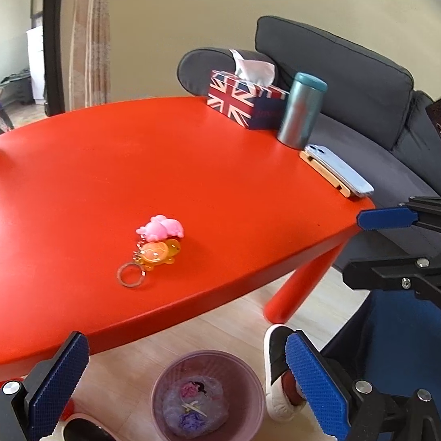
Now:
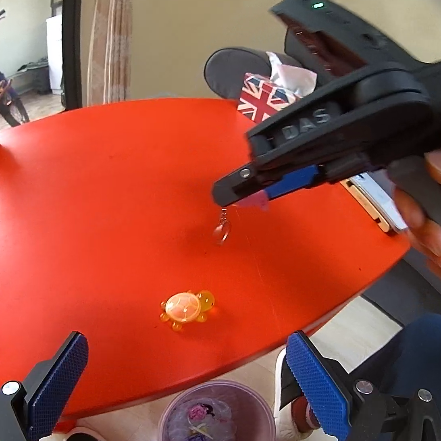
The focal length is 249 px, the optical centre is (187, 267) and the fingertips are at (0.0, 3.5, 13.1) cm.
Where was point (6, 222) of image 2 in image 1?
[4, 209]
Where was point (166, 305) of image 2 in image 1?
[141, 251]
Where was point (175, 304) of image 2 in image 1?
[148, 249]
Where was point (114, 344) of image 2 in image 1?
[103, 301]
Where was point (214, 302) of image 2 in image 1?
[180, 248]
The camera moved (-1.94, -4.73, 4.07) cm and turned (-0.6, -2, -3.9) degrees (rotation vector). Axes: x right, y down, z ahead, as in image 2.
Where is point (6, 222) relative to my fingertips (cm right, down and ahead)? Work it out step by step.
In image 1: (4, 209)
Lens distortion: too large to triangulate
Estimated depth: about 22.2 cm
Right of the camera: about -20.4 cm
Down from the camera: about -5.1 cm
From the fingertips = (right, down, depth) - fingertips = (-20.4, -5.1, 22.2) - (0.0, 3.5, 13.1) = (-20.4, -8.6, 9.1) cm
Between the fingers? no
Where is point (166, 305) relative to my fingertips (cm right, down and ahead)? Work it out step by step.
In image 1: (141, 251)
Lens distortion: small
With the camera's turn undone = (141, 251) rotated by (0.6, 2, 3.9) degrees = (151, 246)
Disparity in y = 246 - 305 = -59 px
Pixels from centre = 246 - 267 = -21 px
Depth = (focal length * move down - pixels from centre * move ahead) / disparity = (249 * (-4.73) - (-21) * 4.07) / (-59) = (-1177.77 - (-85.47)) / (-59) = -1092.3 / (-59) = 18.5 cm
Right of the camera = (x - centre x) * depth / focal length = (166 - 187) * 18.5 / 249 = -1.6 cm
Down from the camera = (y - centre y) * depth / focal length = (305 - 267) * 18.5 / 249 = 2.8 cm
From the fingertips = (right, down, depth) - fingertips = (-1.6, 2.8, 18.5) - (0.0, 3.5, 13.1) = (-1.6, -0.7, 5.4) cm
Between the fingers? no
